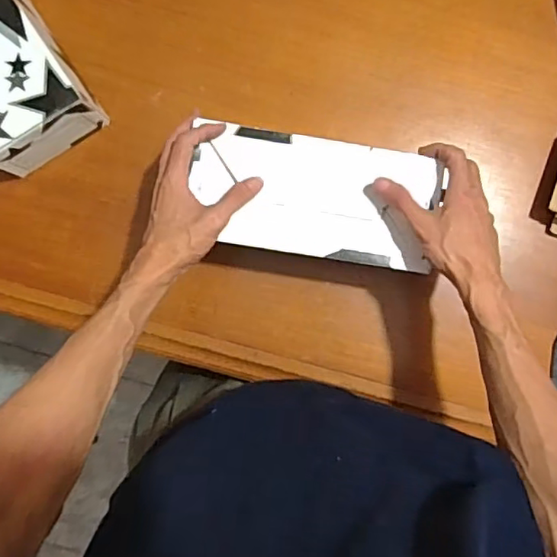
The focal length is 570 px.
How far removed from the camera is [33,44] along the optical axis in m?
0.60

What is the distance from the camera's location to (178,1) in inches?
26.71

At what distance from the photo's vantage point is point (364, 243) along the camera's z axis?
0.58 metres

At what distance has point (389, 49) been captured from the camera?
67.4cm

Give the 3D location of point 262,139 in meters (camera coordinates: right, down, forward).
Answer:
(-0.015, -0.144, 0.577)

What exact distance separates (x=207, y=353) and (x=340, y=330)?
6.13 inches

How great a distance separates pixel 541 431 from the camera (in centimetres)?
43.5

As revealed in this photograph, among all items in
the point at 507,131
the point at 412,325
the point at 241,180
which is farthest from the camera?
the point at 412,325

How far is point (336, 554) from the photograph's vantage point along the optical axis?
0.28m

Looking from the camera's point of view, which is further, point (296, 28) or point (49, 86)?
point (296, 28)

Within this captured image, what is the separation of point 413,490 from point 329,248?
27.9 centimetres

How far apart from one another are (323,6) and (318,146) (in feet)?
0.73

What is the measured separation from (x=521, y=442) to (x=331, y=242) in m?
0.26

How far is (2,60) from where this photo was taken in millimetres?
601

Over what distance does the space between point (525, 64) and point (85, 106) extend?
1.700ft

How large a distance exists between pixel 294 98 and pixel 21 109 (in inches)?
11.61

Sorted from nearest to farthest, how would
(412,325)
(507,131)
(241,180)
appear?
(241,180) → (507,131) → (412,325)

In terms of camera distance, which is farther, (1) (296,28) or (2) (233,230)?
(1) (296,28)

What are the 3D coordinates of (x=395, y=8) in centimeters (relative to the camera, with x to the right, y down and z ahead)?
(14.7, -33.8, 67.2)

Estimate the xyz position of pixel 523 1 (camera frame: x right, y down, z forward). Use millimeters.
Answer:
(309, -349, 660)

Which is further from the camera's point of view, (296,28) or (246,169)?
(296,28)

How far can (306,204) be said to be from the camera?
59.0cm

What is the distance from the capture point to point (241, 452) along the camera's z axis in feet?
1.27
